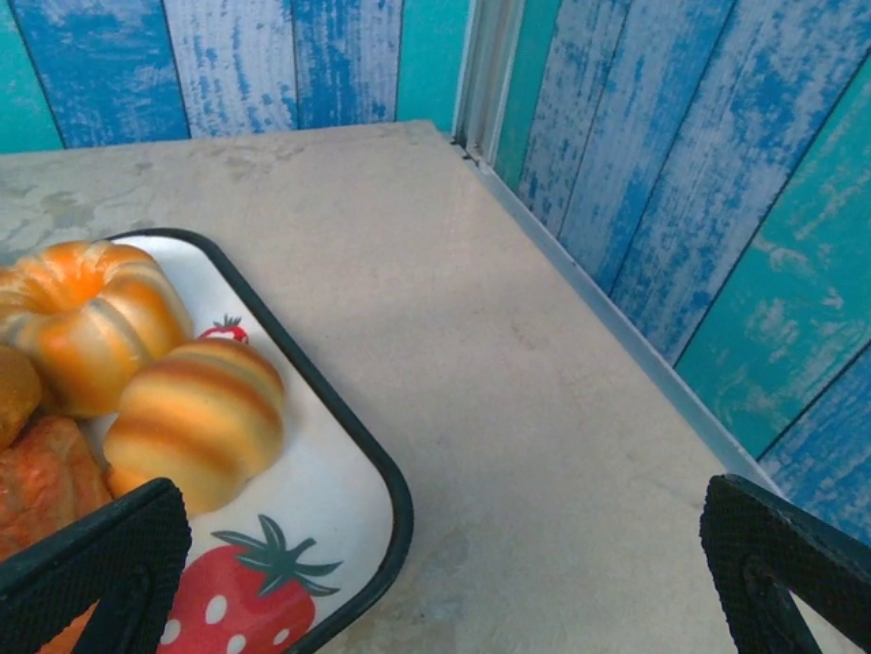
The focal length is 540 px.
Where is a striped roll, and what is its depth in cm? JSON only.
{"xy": [198, 416], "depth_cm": 20.8}
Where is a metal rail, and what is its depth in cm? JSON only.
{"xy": [599, 292], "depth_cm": 44.0}
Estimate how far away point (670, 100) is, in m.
0.339
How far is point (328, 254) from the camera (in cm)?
36.2
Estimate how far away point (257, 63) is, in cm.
44.4
